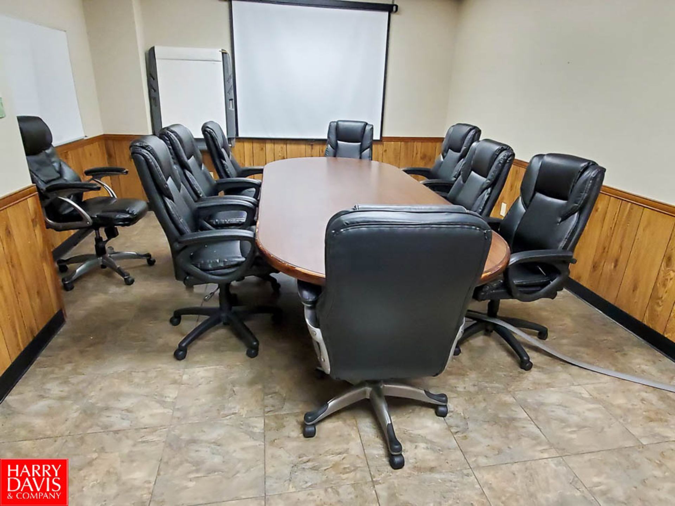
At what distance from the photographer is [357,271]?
3.77 feet

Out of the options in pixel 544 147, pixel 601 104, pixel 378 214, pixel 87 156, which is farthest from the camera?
pixel 87 156

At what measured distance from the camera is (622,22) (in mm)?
2492

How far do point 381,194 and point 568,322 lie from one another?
1.42m

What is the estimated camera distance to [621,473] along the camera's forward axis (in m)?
1.51

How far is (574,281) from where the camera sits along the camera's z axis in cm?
294

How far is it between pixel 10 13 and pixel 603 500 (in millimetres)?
4260

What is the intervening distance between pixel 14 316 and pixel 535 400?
2419 mm

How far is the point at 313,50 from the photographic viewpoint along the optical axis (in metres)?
4.50

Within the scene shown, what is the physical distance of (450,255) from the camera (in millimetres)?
1126

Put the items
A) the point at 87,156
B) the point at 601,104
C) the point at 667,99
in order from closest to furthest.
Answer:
the point at 667,99, the point at 601,104, the point at 87,156

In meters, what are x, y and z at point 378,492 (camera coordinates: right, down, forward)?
(0.14, 0.83, 1.41)

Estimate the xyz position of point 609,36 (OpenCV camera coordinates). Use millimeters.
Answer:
(1728, -1375, 2598)

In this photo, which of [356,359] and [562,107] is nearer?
[356,359]

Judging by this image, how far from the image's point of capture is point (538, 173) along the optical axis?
6.90 ft

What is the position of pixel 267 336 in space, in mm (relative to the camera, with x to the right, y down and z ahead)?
(-389, 467, 2277)

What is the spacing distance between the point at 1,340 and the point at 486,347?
233cm

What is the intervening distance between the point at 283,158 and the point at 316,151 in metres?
0.40

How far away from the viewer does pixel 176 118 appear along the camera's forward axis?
4348mm

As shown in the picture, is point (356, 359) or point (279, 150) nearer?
point (356, 359)

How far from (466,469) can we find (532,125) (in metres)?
2.87

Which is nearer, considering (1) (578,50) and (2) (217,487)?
(2) (217,487)

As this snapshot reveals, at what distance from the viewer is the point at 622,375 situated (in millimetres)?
2033
